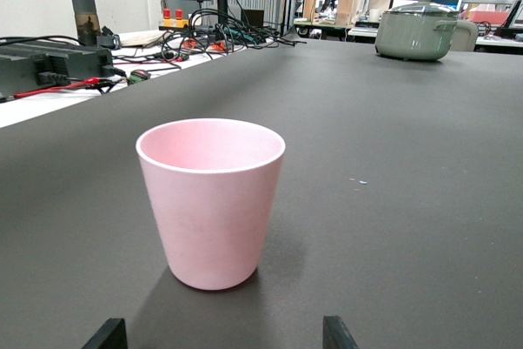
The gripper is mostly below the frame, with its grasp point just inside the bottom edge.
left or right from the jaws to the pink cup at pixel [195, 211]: Left
